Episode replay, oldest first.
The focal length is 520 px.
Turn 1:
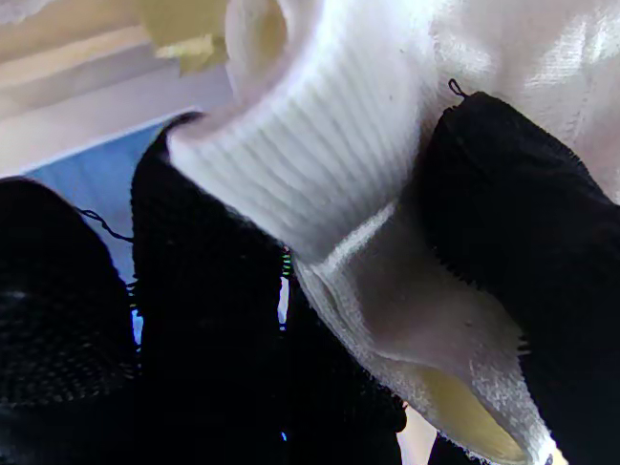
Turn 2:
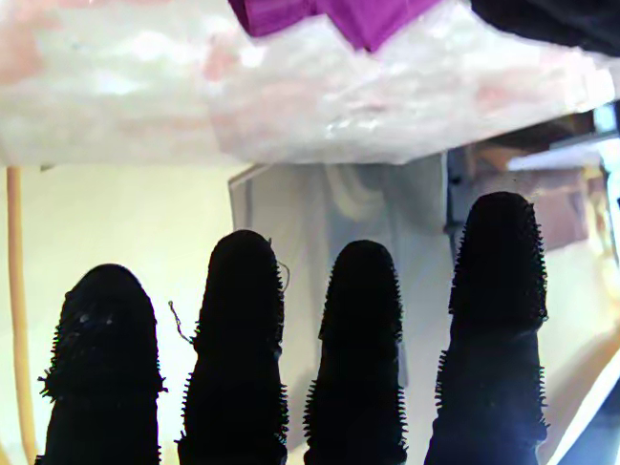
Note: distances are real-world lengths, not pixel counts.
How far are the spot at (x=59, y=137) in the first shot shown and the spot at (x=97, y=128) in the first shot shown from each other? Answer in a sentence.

Measured in 3D, the distance from the spot at (x=59, y=137) in the first shot shown to the spot at (x=97, y=128) in the first shot shown is 2.9 cm.

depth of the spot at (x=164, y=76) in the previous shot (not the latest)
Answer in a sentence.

From the lens, the spot at (x=164, y=76) in the previous shot (not the latest) is about 42.4 cm away.

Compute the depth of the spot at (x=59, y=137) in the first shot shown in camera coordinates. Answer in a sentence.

Measured from the camera, the spot at (x=59, y=137) in the first shot shown is 41.6 cm away.

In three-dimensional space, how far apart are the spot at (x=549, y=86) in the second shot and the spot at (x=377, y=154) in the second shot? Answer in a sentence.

The spot at (x=549, y=86) in the second shot and the spot at (x=377, y=154) in the second shot sit about 27.8 cm from each other.

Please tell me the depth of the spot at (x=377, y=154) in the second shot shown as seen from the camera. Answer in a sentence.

The spot at (x=377, y=154) in the second shot shown appears at a camera distance of 78.4 cm.

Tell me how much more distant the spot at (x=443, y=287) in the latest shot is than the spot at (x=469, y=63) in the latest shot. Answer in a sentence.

The spot at (x=443, y=287) in the latest shot sits deeper in the scene than the spot at (x=469, y=63) in the latest shot, by 58.8 cm.

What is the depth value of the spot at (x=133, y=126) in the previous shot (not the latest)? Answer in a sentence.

The range from the camera to the spot at (x=133, y=126) in the previous shot (not the latest) is 42.1 cm.

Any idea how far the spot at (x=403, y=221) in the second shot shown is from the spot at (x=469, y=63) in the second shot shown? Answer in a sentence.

The straight-line distance between the spot at (x=403, y=221) in the second shot shown and the spot at (x=469, y=63) in the second shot shown is 51.2 cm.

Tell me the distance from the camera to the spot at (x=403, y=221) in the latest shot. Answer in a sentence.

The depth of the spot at (x=403, y=221) in the latest shot is 92.6 cm.

